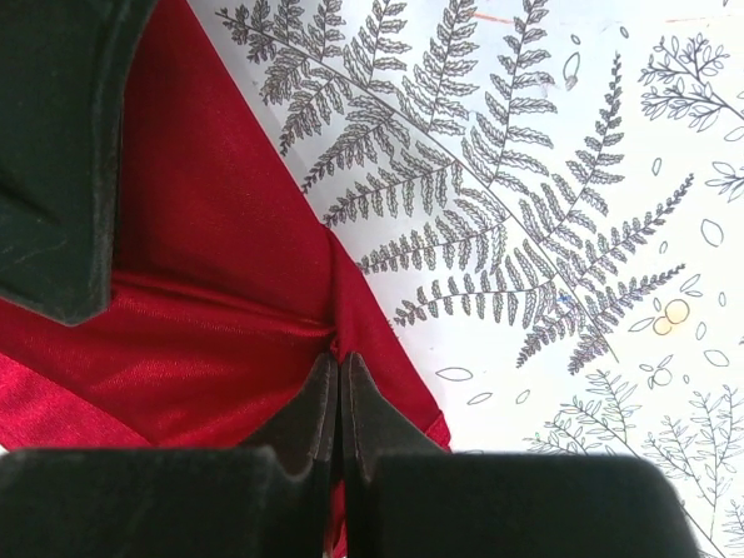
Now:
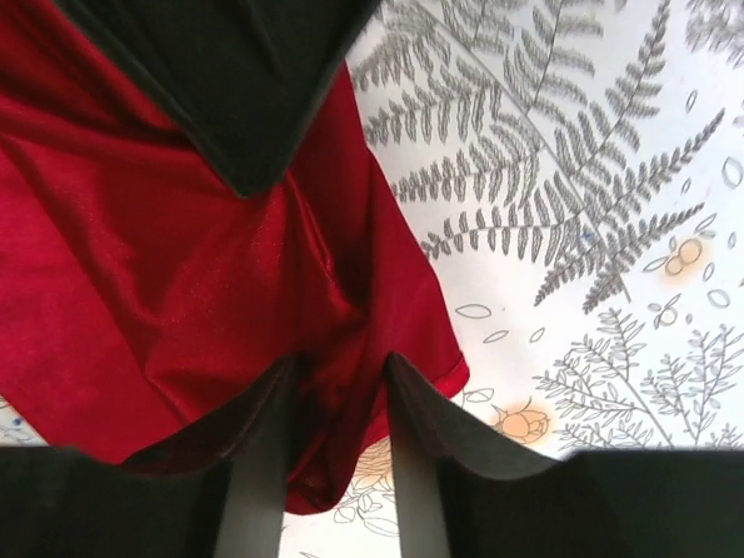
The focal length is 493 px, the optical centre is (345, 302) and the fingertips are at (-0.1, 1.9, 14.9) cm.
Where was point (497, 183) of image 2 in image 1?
[466, 252]
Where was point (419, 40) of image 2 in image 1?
[379, 128]
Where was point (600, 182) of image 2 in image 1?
[571, 247]
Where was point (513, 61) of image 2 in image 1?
[470, 141]
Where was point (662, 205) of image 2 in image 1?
[640, 267]
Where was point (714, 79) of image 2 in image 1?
[678, 145]
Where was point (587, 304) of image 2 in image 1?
[572, 365]
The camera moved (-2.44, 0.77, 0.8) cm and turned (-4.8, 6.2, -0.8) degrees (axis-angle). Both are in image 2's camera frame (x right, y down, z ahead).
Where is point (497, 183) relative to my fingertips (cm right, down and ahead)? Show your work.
Match in image 1: (466, 252)
Lens distortion: small
Without the rotation = (466, 252) rotated by (4.8, -6.2, 0.8) degrees = (413, 213)
Parallax in x = 413 − 497 = -84 px
Pixels from centre = 413 − 345 = 68 px
Depth = (focal length × move right − pixels from centre × move ahead) / parallax = (493 × (-2.44) − 68 × 0.8) / (-84) = (-1202.92 − 54.4) / (-84) = -1257.32 / (-84) = 15.0 cm
Right of the camera = (x − centre x) × depth / focal length = (497 − 345) × 15.0 / 493 = 4.6 cm
Down from the camera = (y − centre y) × depth / focal length = (183 − 302) × 15.0 / 493 = -3.6 cm
Offset = (right, down, depth) − fingertips = (4.6, -3.6, 15.0) − (-0.1, 1.9, 14.9) = (4.7, -5.5, 0.1) cm
Between the fingers? no
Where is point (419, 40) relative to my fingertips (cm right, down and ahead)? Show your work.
Match in image 1: (379, 128)
Lens distortion: small
Without the rotation = (379, 128) rotated by (4.8, -6.2, 0.8) degrees = (329, 81)
Parallax in x = 329 − 419 = -90 px
Pixels from centre = 329 − 345 = -16 px
Depth = (focal length × move right − pixels from centre × move ahead) / parallax = (493 × (-2.44) − (-16) × 0.8) / (-90) = (-1202.92 − (-12.8)) / (-90) = -1190.12 / (-90) = 13.2 cm
Right of the camera = (x − centre x) × depth / focal length = (419 − 345) × 13.2 / 493 = 2.0 cm
Down from the camera = (y − centre y) × depth / focal length = (40 − 302) × 13.2 / 493 = -7.0 cm
Offset = (right, down, depth) − fingertips = (2.0, -7.0, 13.2) − (-0.1, 1.9, 14.9) = (2.1, -8.9, -1.7) cm
Between the fingers? no
